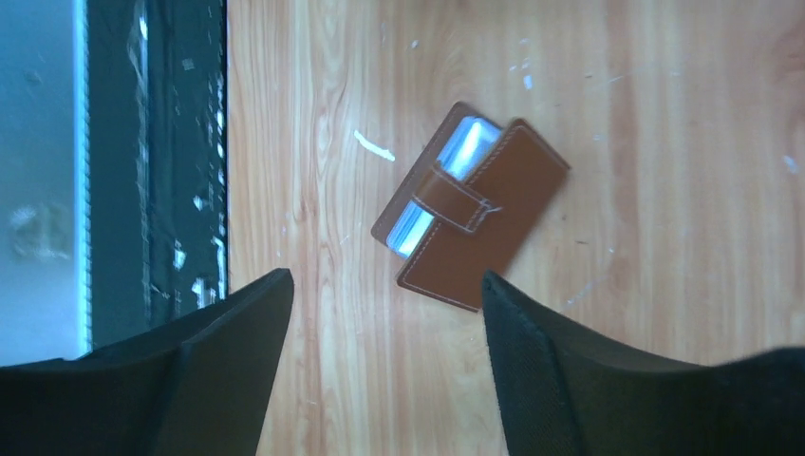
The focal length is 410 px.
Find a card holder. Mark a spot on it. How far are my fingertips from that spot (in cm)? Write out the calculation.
Where the fingertips would meet: pixel (382, 279), depth ≈ 14.9 cm
Card holder: pixel (484, 206), depth ≈ 21.2 cm
Ahead = object depth − fingertip depth = 21.2 − 14.9 = 6.3 cm
Right of the fingertips ≈ 5.0 cm
Down from the fingertips ≈ -2.9 cm
Total distance = √(ahead² + right² + down²) = √(6.3² + 5.0² + (-2.9)²) = 8.5 cm
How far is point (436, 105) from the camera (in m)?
0.267
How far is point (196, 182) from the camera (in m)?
0.302
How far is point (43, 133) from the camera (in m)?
0.326
